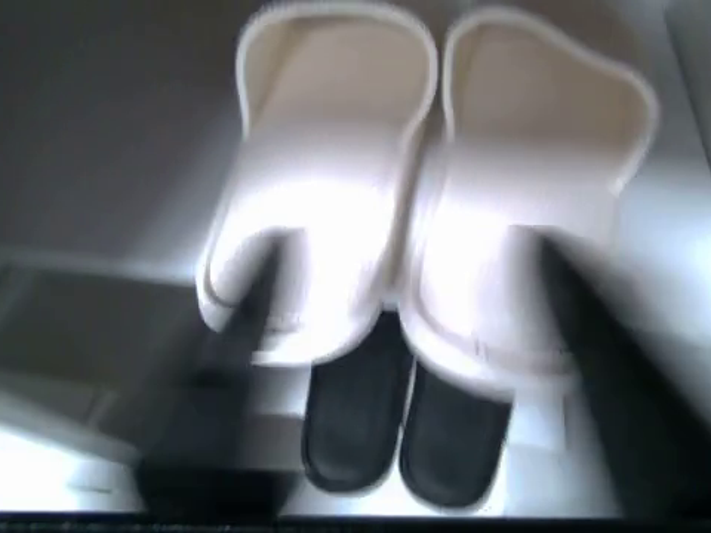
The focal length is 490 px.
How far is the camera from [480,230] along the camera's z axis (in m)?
0.188

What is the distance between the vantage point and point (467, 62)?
8.71 inches

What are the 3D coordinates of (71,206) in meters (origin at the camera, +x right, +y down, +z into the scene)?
(-0.127, -0.027, 0.223)

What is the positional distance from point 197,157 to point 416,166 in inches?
4.08

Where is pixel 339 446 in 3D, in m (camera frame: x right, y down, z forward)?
(-0.012, 0.140, 0.379)

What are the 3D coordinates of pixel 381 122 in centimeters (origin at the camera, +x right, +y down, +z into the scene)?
(1.2, -6.6, 22.2)

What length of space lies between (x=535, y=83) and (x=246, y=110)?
133 mm

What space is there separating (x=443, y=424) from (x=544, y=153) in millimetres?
242

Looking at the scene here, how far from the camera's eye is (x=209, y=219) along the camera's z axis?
0.703ft

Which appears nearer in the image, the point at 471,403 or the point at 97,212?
the point at 97,212

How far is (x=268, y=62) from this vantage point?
230mm

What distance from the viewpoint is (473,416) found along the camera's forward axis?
14.78 inches

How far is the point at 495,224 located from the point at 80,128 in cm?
20.4

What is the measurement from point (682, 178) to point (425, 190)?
0.403ft

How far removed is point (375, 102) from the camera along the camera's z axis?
0.226 m

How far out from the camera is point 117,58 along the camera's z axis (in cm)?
26.7

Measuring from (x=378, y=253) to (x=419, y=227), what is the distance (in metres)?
0.021

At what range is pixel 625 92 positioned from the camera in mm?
200

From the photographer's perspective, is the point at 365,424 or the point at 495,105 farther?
the point at 365,424

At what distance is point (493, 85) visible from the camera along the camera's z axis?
22.0 cm

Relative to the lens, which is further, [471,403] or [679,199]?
[471,403]
